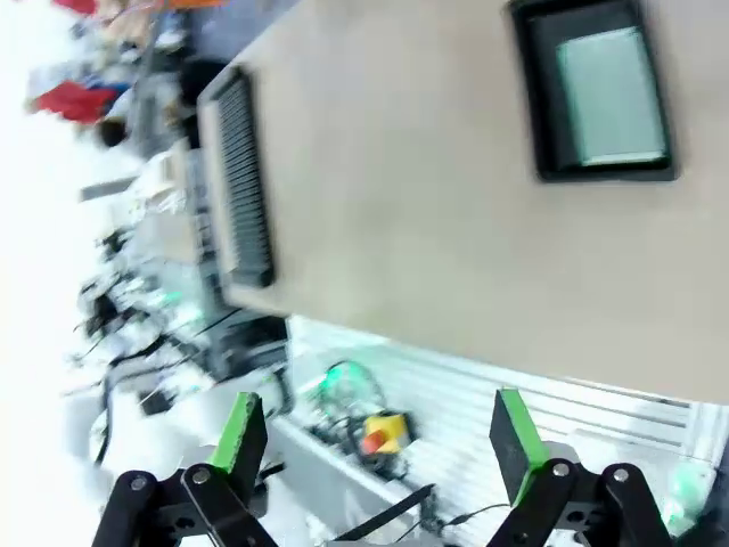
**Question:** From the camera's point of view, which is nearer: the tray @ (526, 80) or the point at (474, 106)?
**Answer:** The tray @ (526, 80)

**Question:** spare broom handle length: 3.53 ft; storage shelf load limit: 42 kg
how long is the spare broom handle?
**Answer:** 3.53 ft

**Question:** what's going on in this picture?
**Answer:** a robot gripper with green-lined fingers is over a light wooden tabletop that has a couple of black items on it, with a cluttered, brightly lit room in the background.

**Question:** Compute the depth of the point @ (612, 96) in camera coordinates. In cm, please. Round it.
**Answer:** ~29 centimeters

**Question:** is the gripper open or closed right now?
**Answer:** open

